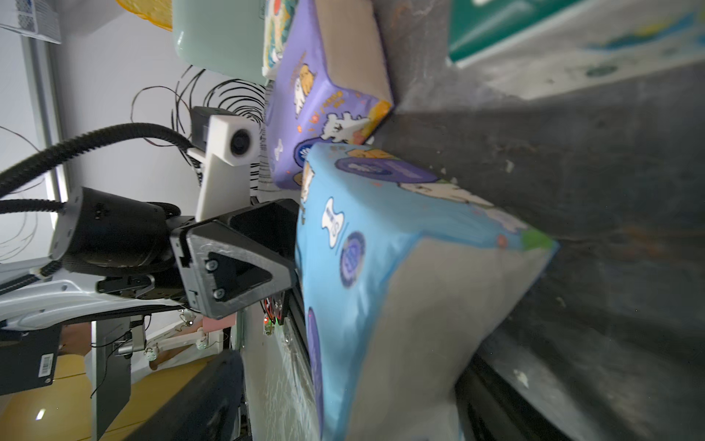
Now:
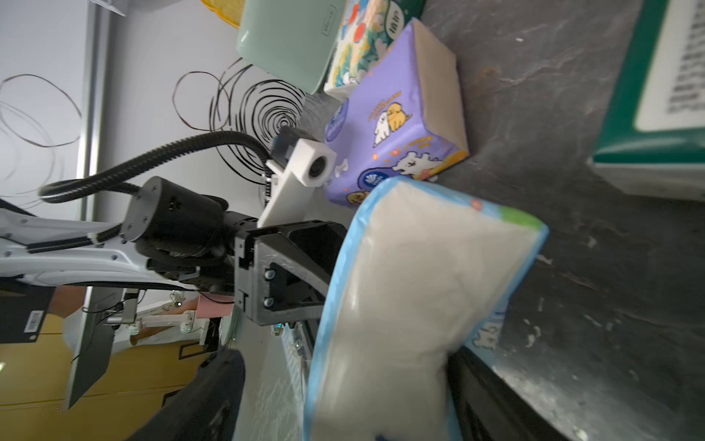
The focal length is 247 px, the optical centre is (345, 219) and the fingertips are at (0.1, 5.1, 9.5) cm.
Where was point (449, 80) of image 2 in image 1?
[364, 29]
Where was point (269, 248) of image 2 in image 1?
[202, 238]
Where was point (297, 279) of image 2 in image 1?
[245, 264]
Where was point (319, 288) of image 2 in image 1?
[262, 265]
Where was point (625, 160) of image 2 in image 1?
[477, 48]
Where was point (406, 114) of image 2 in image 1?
[313, 73]
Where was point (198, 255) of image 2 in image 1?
[144, 264]
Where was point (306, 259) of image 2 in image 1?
[245, 241]
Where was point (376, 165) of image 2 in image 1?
[304, 138]
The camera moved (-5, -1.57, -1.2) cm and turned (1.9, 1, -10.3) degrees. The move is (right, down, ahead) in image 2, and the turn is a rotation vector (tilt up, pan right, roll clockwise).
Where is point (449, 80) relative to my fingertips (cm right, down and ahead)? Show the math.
Same point in image 1: (364, 29)
Lens distortion: small
Without the rotation = (364, 29) rotated by (-1.9, -1, 10.3) degrees = (391, 48)
Shift in x = 391 - 449 = -58 px
Pixels from centre = 391 - 345 = 46 px
Depth = (focal length * move right - pixels from centre * move ahead) / shift = (247 * (-5) - 46 * (-1.2)) / (-58) = (-1235 - (-55.2)) / (-58) = -1179.8 / (-58) = 20.3 cm
Right of the camera: about 8.6 cm
Down from the camera: about -10.7 cm
Offset = (right, down, depth) - fingertips = (8.6, -10.7, 20.3) - (0.1, 5.1, 9.5) = (8.5, -15.8, 10.8) cm
Would closing now pinch that exact spot? no
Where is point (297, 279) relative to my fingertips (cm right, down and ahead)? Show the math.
Same point in image 1: (245, 264)
Lens distortion: small
Without the rotation = (245, 264) rotated by (-1.9, -1, 10.3) degrees = (232, 254)
Shift in x = 232 - 297 = -65 px
Pixels from centre = 232 - 345 = -113 px
Depth = (focal length * move right - pixels from centre * move ahead) / shift = (247 * (-5) - (-113) * (-1.2)) / (-65) = (-1235 - 135.6) / (-65) = -1370.6 / (-65) = 21.1 cm
Right of the camera: about -4.1 cm
Down from the camera: about 4.8 cm
Offset = (right, down, depth) - fingertips = (-4.1, 4.8, 21.1) - (0.1, 5.1, 9.5) = (-4.2, -0.3, 11.6) cm
Would closing now pinch that exact spot? no
